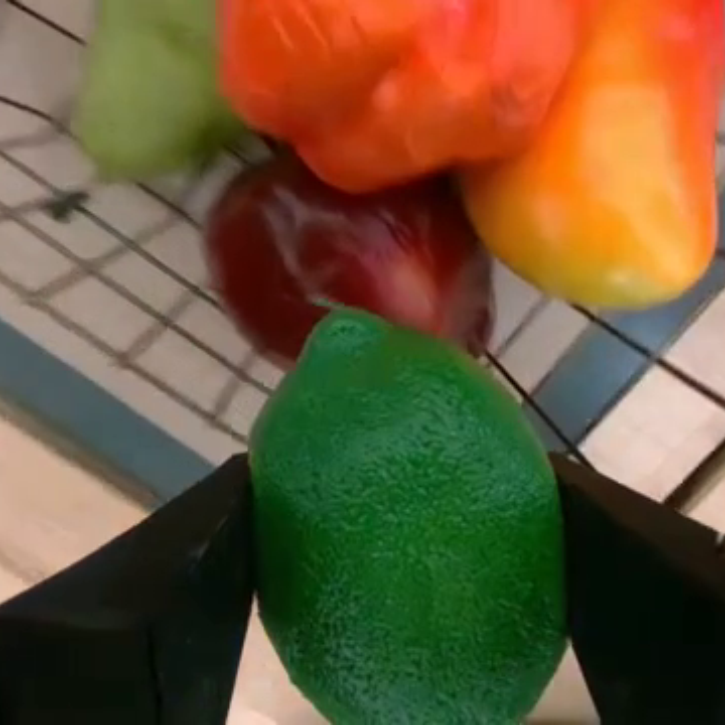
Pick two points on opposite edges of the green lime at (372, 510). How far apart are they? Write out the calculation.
True size ≈ 4.3 cm
Opposite edges: (253, 514), (561, 505)
Apparent size = √((561 - 253)² + (514 - 505)²) = 308 px
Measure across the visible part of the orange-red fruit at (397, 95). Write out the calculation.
True size ≈ 6.3 cm
Opposite edges: (224, 95), (552, 95)
Apparent size = 552 - 224 = 328 px
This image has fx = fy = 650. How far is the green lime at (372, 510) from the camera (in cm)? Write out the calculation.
Depth = focal length · true size / apparent size = 650 · 4.3 / 308 = 9.1 cm
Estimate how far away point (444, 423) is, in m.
0.087
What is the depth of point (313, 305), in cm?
16.4
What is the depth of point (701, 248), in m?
0.137
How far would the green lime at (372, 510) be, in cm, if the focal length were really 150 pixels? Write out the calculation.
Depth = focal length · true size / apparent size = 150 · 4.3 / 308 = 2.1 cm
